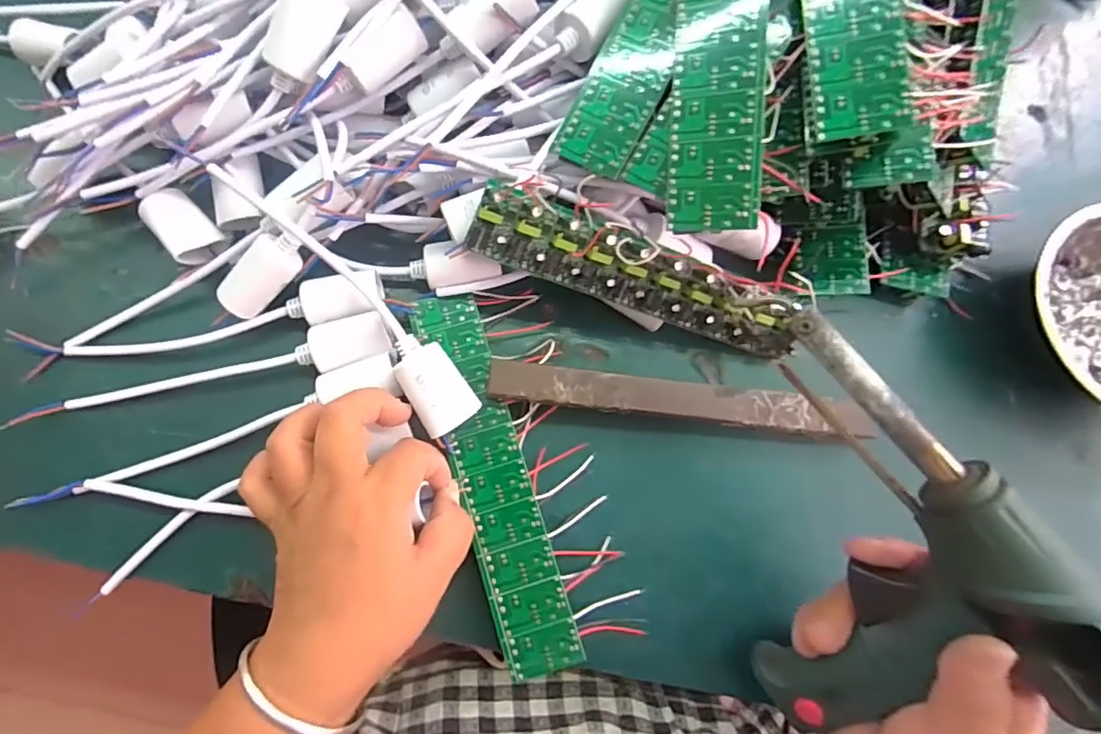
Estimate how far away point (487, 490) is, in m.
0.302
